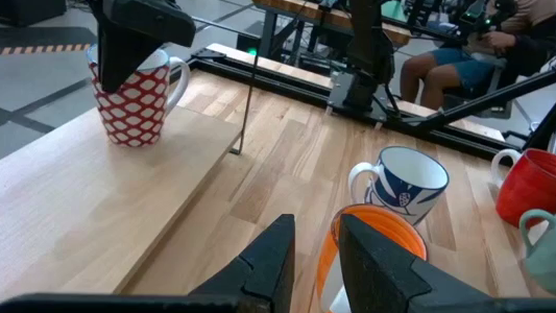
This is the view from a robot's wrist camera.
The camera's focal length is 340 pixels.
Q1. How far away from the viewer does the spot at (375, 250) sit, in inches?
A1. 3.0 inches

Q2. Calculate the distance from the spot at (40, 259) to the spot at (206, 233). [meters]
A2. 0.159 meters

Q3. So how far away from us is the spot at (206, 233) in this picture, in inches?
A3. 15.4 inches

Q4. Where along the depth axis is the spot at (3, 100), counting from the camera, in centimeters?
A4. 190.4 centimeters

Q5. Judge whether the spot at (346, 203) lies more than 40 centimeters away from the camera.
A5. yes

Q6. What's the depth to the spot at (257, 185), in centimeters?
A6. 47.8 centimeters

